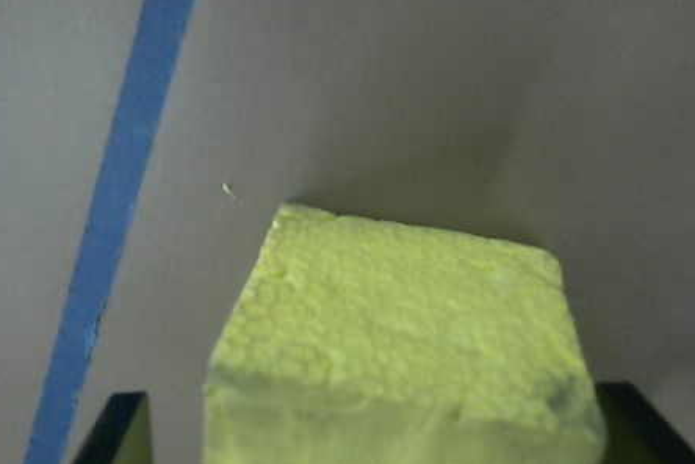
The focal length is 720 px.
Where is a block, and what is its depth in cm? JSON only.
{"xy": [399, 369], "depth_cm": 11.0}
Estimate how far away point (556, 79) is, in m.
0.141
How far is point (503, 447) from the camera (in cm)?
10.3
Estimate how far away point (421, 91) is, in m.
0.146
